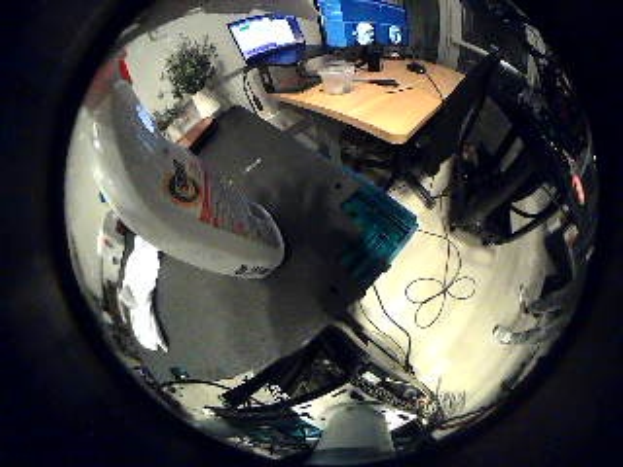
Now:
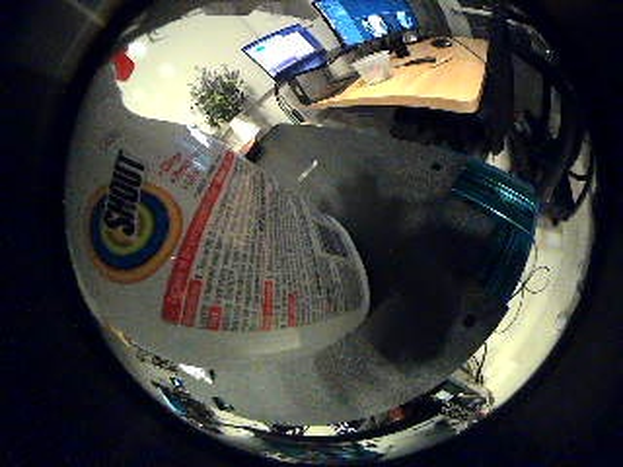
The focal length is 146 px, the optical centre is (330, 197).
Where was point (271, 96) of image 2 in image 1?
[239, 74]
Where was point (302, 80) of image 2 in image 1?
[272, 70]
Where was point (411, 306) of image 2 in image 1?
[299, 272]
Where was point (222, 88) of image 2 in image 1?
[196, 60]
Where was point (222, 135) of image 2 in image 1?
[183, 106]
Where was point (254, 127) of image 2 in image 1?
[214, 103]
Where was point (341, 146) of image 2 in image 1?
[281, 151]
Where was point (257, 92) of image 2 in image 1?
[227, 68]
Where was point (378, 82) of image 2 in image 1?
[336, 93]
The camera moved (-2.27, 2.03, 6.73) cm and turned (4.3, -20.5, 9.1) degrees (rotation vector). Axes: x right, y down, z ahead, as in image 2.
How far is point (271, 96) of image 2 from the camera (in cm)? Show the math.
In image 1: (239, 74)
Lens distortion: too large to triangulate
Estimated depth: about 64.6 cm
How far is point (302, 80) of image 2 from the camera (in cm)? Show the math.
In image 1: (272, 70)
Lens distortion: too large to triangulate
Estimated depth: about 59.2 cm
